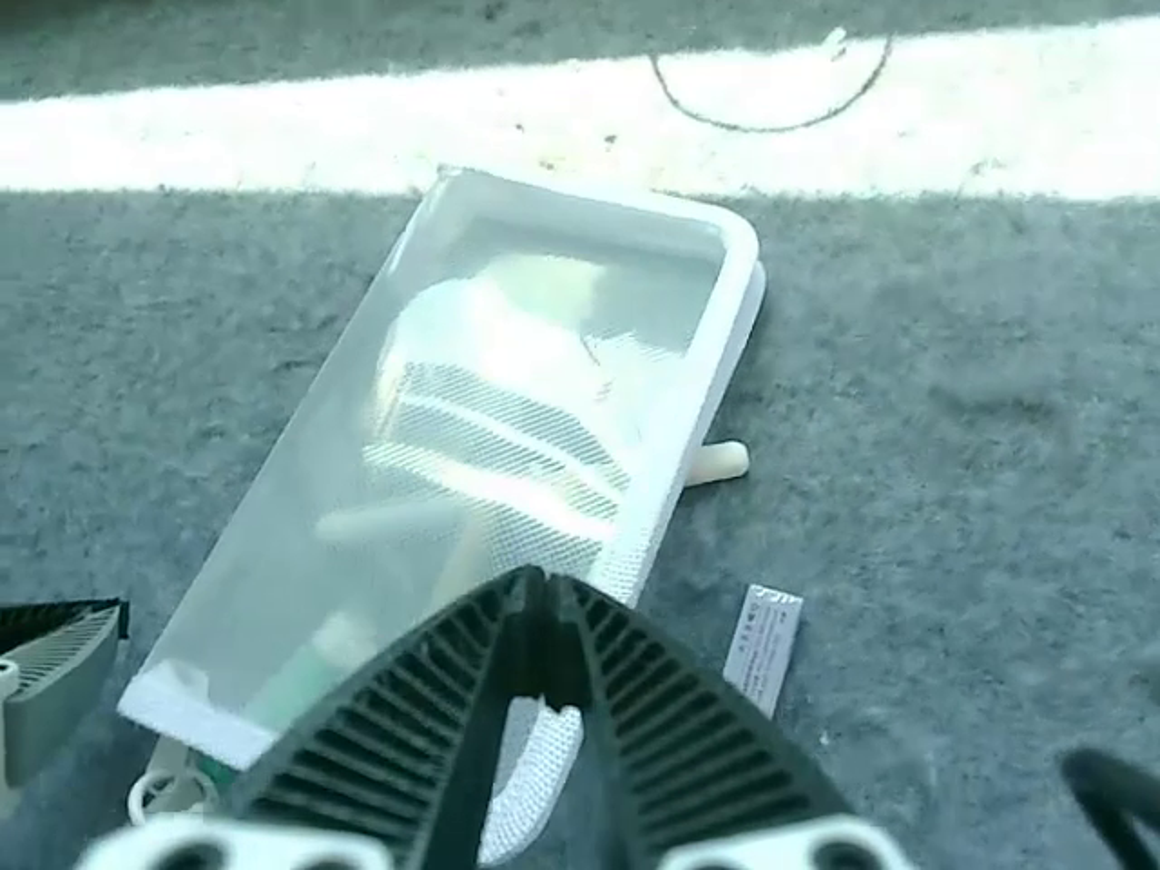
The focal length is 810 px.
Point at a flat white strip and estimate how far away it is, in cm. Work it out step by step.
Location: (763, 651)
Edge pixels: (733, 642), (788, 658)
Size in the image = √((788 - 733)² + (658 - 642)²) = 57 px
True size ≈ 1.5 cm
Distance from the camera = focal length × true size / size in the image = 810 × 1.5 / 57 = 21.3 cm
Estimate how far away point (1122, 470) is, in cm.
23.5
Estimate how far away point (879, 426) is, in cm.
25.3
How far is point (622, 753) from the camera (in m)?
0.09
